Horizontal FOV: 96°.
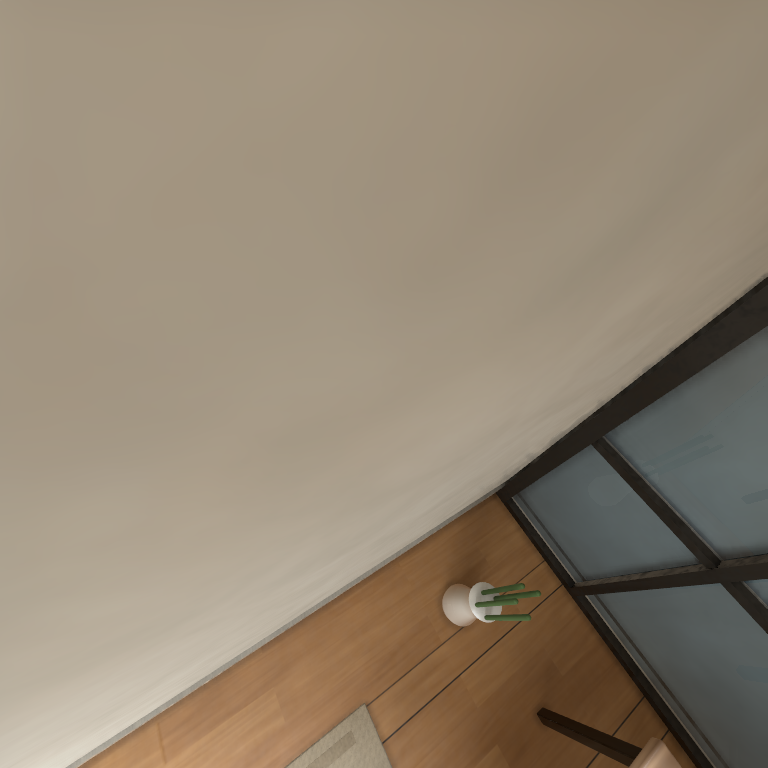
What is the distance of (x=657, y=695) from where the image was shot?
1.81 m

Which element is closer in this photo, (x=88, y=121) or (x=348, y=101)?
(x=88, y=121)

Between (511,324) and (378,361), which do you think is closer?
(378,361)

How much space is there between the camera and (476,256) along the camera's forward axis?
16.2 centimetres

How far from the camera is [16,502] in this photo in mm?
130

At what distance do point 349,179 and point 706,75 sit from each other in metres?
0.17

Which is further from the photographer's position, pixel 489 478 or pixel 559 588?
pixel 559 588

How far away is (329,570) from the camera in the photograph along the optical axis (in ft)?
2.86

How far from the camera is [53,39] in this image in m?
0.06

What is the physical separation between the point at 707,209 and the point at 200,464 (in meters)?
0.41

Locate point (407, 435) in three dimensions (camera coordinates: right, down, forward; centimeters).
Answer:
(2.2, 4.9, 32.6)

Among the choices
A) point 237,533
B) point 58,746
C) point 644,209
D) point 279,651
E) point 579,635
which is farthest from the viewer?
point 579,635

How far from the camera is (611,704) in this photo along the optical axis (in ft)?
5.92

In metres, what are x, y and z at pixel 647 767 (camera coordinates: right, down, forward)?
(0.841, 1.225, 1.104)

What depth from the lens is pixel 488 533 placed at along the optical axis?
221.0cm

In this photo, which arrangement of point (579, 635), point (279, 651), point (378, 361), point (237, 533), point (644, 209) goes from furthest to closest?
point (579, 635)
point (279, 651)
point (237, 533)
point (644, 209)
point (378, 361)

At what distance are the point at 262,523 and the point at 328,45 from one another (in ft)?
1.03

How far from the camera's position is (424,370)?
0.23 metres

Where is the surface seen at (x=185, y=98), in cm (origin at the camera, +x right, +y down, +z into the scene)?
(-4.0, -5.7, 6.9)

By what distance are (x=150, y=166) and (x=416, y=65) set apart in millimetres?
68

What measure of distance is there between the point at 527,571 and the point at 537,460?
717 mm

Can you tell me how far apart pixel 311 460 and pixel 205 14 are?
0.737 feet

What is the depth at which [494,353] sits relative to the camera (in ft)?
0.91
